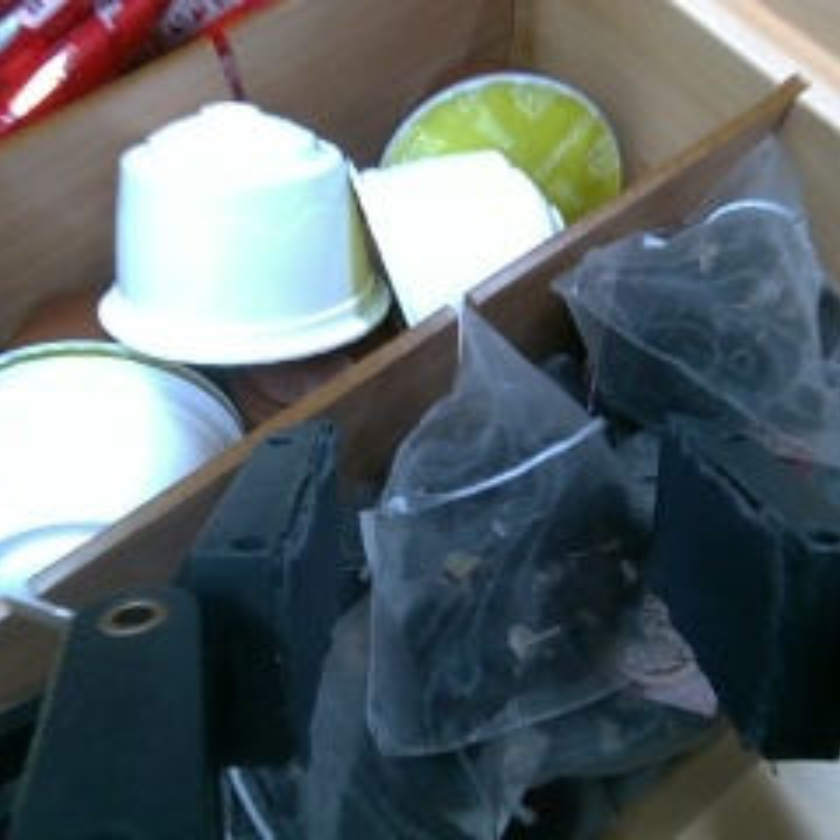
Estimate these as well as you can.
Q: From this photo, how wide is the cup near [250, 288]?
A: 41 mm
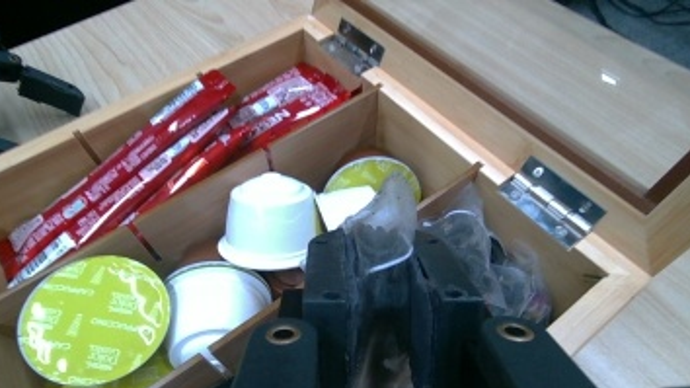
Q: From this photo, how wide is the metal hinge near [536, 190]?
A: 21 mm
